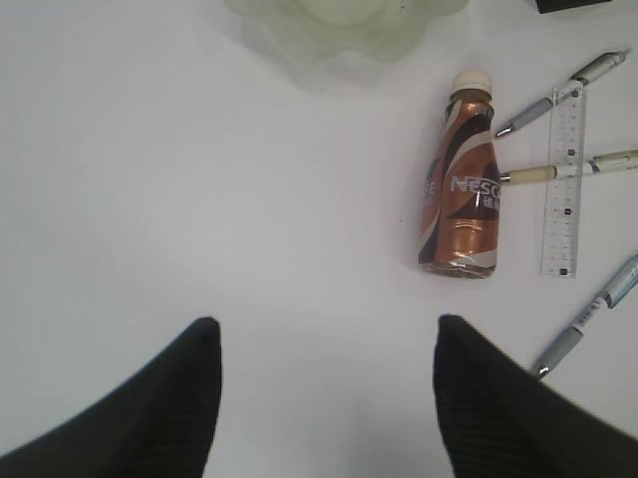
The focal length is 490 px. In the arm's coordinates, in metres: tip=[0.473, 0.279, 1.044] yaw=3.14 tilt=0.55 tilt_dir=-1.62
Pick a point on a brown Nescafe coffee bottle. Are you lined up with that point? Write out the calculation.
Brown Nescafe coffee bottle: at (460, 236)
Spot straight below the gripper: (314, 325)
Gap right in the image ≈ 0.103 m
Gap up in the image ≈ 0.065 m
Image right, in the arm's axes = (cos(yaw), sin(yaw)) = (cos(3.14), sin(3.14)) = (-1.000, 0.002)
Image up, in the arm's axes = (-sin(yaw), cos(yaw)) = (-0.002, -1.000)
Move = gap right * image right + gap up * image up = 0.103 * (-1.000, 0.002) + 0.065 * (-0.002, -1.000) = (-0.103, -0.065) m
Target = tip + move = (0.473, 0.279) + (-0.103, -0.065) = (0.370, 0.214) m
Length of the move = sqrt((-0.103)^2 + (-0.065)^2) = 0.122 m
Lined up (within 0.02 m)? 0.122 >= 0.02, so no
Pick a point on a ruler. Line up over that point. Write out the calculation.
Ruler: at (559, 261)
Spot straight below the gripper: (314, 325)
Gap right in the image ≈ 0.200 m
Gap up in the image ≈ 0.054 m
Image right, in the arm's axes = (cos(yaw), sin(yaw)) = (cos(3.14), sin(3.14)) = (-1.000, 0.002)
Image up, in the arm's axes = (-sin(yaw), cos(yaw)) = (-0.002, -1.000)
Move = gap right * image right + gap up * image up = 0.200 * (-1.000, 0.002) + 0.054 * (-0.002, -1.000) = (-0.200, -0.054) m
Target = tip + move = (0.473, 0.279) + (-0.200, -0.054) = (0.273, 0.225) m
Length of the move = sqrt((-0.200)^2 + (-0.054)^2) = 0.207 m
Lined up before moving (within 0.02 m)? 0.207 >= 0.02, so no
